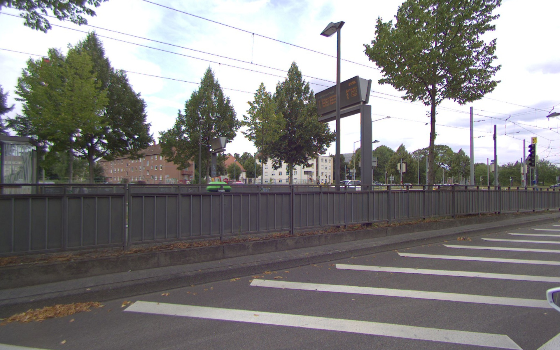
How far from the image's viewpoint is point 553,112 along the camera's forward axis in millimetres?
14387

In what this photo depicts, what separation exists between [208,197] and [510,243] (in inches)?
269

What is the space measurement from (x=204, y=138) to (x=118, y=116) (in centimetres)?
802

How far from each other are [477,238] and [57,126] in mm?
16797

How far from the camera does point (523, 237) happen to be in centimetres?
727

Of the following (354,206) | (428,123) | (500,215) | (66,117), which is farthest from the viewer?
(66,117)

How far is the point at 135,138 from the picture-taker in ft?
81.5

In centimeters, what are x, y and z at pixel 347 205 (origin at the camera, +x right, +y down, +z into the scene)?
(146, 60, 637)

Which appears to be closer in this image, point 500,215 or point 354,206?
point 354,206

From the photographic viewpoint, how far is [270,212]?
541cm

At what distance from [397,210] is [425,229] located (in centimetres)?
83

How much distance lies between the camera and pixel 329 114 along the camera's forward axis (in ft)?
25.6

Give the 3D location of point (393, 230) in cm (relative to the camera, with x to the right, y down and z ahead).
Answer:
(270, 125, 698)

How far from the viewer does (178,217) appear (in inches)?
179

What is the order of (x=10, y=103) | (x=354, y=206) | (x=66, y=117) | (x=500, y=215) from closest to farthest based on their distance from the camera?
(x=354, y=206) < (x=500, y=215) < (x=66, y=117) < (x=10, y=103)

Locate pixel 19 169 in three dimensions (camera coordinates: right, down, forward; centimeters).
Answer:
(-1188, -31, 1298)

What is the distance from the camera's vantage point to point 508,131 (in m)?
26.6

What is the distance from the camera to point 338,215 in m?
6.26

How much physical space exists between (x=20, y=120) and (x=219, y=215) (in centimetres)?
2442

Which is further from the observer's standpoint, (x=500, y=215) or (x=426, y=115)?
(x=500, y=215)

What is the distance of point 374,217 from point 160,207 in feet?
15.5

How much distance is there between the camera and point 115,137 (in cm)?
2428

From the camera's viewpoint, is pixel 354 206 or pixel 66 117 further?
pixel 66 117
